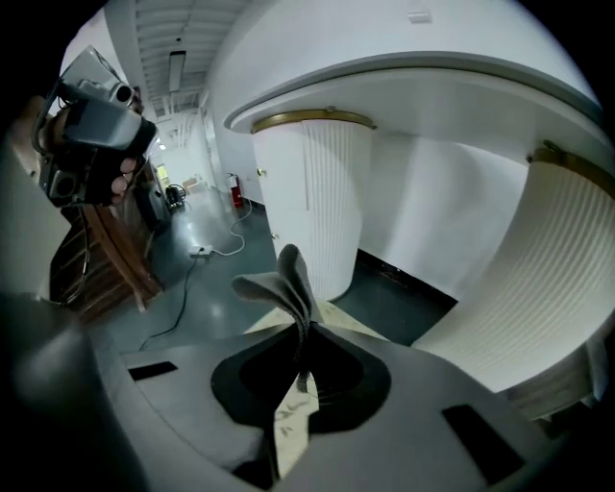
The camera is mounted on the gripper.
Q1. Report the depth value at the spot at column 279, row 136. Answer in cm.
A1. 30.5 centimetres

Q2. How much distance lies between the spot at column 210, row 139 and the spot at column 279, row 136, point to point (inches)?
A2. 118.9 inches

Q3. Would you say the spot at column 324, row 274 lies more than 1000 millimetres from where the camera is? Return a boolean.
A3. false

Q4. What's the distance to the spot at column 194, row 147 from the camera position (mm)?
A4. 2781 millimetres

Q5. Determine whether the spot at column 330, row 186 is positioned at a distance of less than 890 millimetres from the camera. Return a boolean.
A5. true

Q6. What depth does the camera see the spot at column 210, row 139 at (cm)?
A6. 203.6 centimetres

